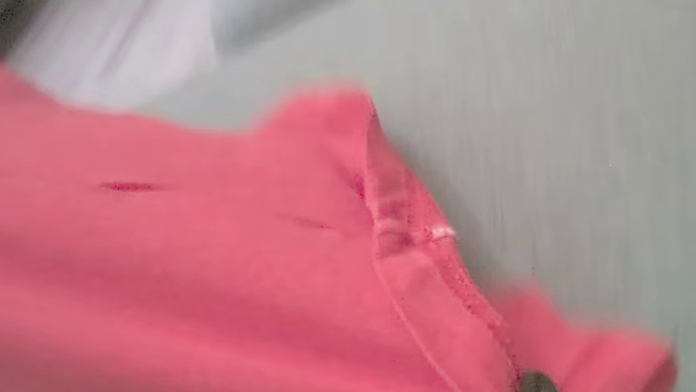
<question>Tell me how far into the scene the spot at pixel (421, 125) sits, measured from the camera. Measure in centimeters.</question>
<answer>About 24.8 cm</answer>
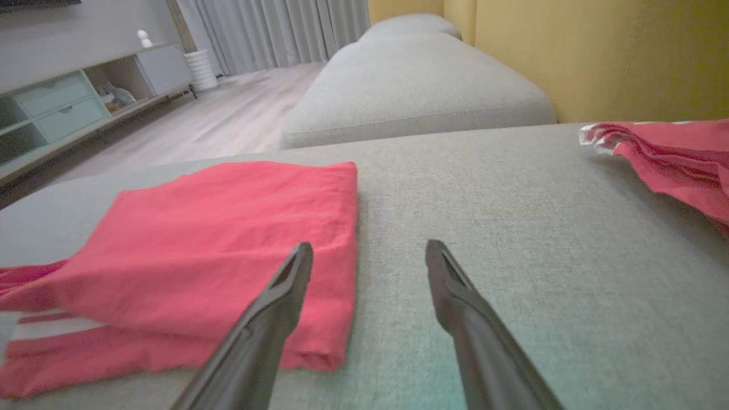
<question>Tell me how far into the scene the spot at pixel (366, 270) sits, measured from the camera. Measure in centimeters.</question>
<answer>About 17.4 cm</answer>
